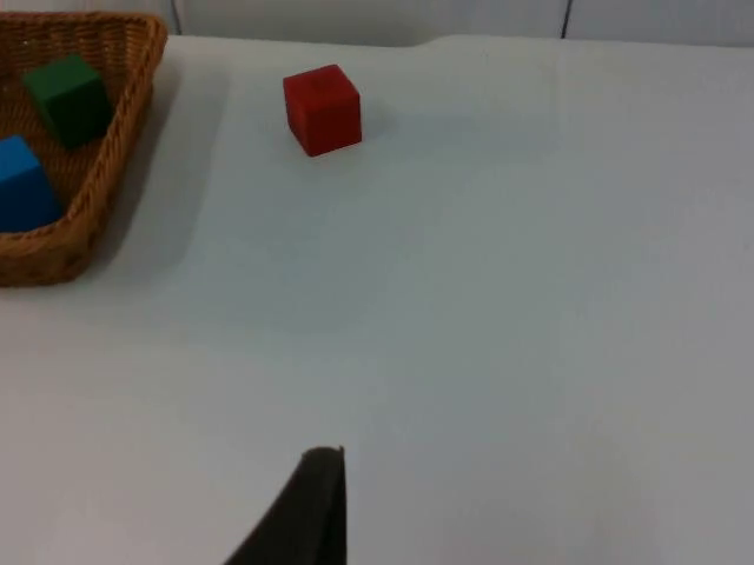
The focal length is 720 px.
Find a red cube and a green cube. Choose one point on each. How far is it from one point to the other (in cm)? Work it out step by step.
Red cube: pixel (323, 105), depth ≈ 57.5 cm
Green cube: pixel (66, 88), depth ≈ 57.3 cm
Offset across the image ≈ 20.3 cm
Depth offset = 57.5 - 57.3 = 0.2 cm
Distance = √(offset across the image² + depth offset²) = √(20.3² + 0.2²) = 20.3 cm
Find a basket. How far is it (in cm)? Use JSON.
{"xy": [121, 44], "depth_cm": 64.9}
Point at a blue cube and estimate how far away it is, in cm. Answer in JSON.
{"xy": [30, 206], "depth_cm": 52.4}
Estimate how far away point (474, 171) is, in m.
0.592
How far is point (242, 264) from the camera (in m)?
0.531
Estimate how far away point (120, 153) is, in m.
0.522
